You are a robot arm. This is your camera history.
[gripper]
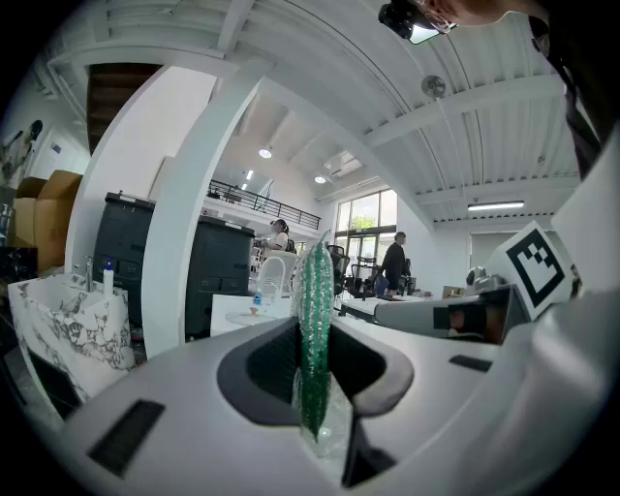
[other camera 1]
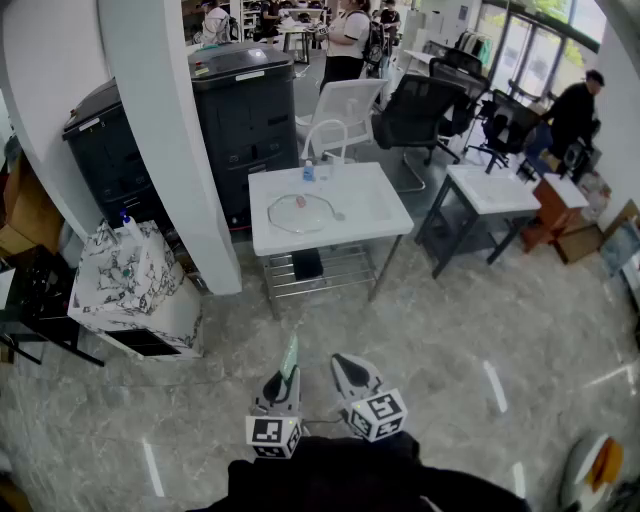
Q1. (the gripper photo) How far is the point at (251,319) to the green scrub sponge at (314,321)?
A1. Approx. 32.2 in.

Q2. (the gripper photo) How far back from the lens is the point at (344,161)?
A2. Approx. 202.3 in.

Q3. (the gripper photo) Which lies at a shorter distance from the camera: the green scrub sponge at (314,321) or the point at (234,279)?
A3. The green scrub sponge at (314,321).

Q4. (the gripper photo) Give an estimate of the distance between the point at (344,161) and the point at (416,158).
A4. Approx. 158.1 in.

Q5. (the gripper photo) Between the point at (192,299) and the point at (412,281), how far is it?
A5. Approx. 138.2 in.

